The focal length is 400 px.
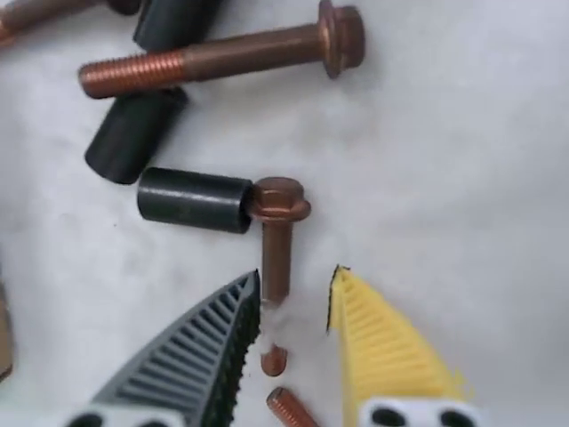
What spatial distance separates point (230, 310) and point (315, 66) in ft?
0.26

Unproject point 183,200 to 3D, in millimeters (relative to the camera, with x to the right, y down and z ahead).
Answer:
(-32, -5, 126)

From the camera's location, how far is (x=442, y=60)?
0.388 ft

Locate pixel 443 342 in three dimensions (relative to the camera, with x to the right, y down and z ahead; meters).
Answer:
(0.056, 0.045, 0.144)

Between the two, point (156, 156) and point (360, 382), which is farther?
point (156, 156)

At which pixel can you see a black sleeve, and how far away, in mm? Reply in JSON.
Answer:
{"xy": [191, 200], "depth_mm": 125}

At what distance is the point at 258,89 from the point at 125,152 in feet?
0.15

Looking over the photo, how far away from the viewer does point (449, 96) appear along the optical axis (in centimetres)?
12.1

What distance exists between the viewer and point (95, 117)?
0.14 meters

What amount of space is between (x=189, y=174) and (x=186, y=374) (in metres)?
0.07

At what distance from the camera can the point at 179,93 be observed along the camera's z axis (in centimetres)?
12.9

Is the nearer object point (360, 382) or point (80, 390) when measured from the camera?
point (360, 382)

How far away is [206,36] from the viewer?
0.13 meters

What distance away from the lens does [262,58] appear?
0.11m

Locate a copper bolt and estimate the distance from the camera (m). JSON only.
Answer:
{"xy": [276, 250], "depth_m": 0.133}

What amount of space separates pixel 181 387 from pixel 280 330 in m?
0.07

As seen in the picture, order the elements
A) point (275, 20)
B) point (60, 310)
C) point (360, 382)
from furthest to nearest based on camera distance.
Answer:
point (60, 310) > point (275, 20) > point (360, 382)

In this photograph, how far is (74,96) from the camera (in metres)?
0.14

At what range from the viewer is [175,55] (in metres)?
0.11
